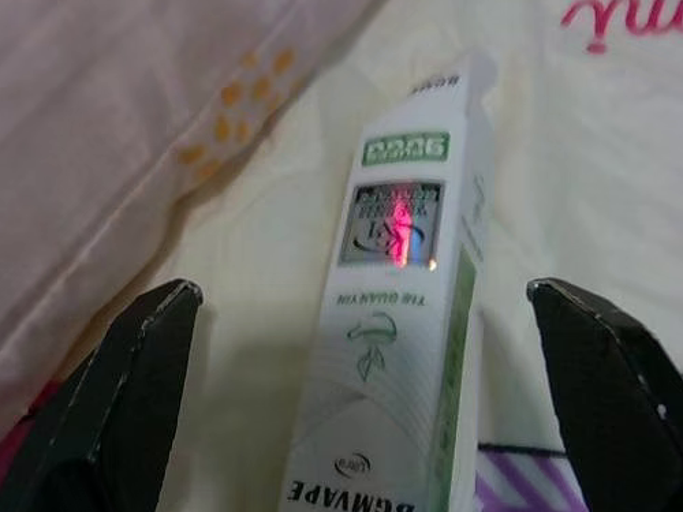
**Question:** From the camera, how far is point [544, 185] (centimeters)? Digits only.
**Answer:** 17.4

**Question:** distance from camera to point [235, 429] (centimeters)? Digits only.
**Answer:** 13.4

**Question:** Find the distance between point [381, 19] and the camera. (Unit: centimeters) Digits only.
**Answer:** 20.6

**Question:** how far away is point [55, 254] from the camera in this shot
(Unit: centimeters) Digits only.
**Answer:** 11.0

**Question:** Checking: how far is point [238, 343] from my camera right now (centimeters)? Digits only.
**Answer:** 14.3

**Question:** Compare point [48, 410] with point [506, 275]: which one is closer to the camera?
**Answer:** point [48, 410]

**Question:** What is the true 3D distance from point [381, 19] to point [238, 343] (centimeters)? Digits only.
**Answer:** 13.2

